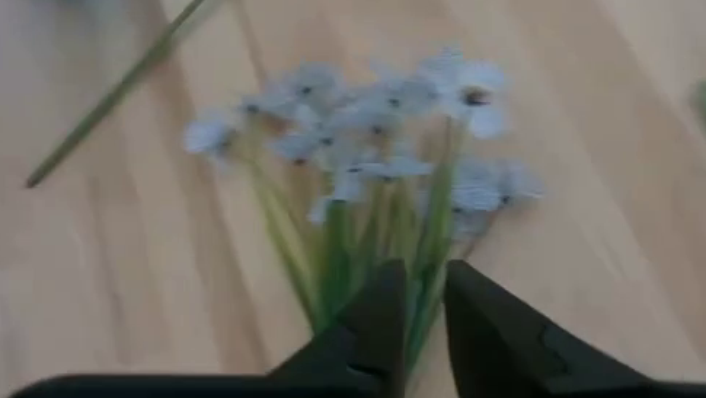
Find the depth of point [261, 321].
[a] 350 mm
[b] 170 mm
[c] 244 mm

[c]

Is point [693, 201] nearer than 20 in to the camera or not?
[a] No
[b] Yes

[b]

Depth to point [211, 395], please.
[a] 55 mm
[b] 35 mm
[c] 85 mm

[b]

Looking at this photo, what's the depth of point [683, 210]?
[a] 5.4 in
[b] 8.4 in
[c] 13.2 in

[b]

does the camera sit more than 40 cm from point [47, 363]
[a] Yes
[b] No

[b]

